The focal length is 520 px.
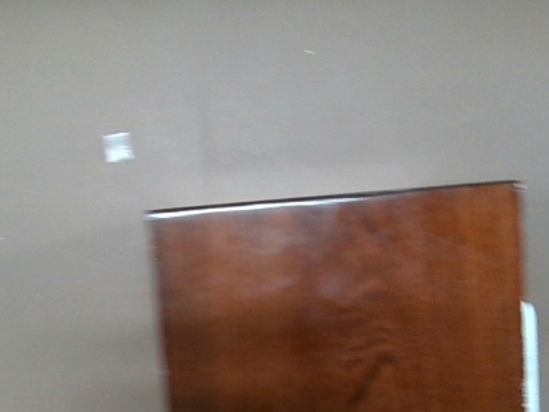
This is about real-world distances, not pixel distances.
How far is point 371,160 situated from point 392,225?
225 mm

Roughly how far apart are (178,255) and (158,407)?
0.283m

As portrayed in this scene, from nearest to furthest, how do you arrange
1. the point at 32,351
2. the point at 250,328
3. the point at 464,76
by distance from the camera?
1. the point at 250,328
2. the point at 32,351
3. the point at 464,76

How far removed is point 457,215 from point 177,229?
0.193 meters

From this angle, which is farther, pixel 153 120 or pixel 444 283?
pixel 153 120

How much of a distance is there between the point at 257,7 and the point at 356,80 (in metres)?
0.132

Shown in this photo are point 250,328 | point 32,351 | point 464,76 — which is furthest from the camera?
point 464,76

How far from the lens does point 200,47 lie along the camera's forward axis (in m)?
0.564

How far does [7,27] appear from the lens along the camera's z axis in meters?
0.545

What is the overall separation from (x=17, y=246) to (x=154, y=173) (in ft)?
0.565

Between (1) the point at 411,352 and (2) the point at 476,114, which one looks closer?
(1) the point at 411,352

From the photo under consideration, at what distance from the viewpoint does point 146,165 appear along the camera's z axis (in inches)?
21.89

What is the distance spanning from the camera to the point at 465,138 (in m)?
0.589

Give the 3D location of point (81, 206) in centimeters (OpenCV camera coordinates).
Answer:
(-21.1, 0.0, 54.8)

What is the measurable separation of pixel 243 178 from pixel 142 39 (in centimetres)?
18.5

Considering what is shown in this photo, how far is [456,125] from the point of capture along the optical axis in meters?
0.589

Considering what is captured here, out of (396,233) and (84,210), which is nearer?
(396,233)

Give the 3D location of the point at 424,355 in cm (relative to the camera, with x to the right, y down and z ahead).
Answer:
(10.5, 10.5, 36.4)

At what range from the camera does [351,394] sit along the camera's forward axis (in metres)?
0.359

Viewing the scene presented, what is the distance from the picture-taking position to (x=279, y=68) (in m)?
0.572

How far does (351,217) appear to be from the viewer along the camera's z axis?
0.362 metres

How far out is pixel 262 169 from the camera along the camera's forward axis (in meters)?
0.568

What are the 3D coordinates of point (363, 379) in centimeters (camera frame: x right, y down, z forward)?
(6.2, 12.2, 36.0)
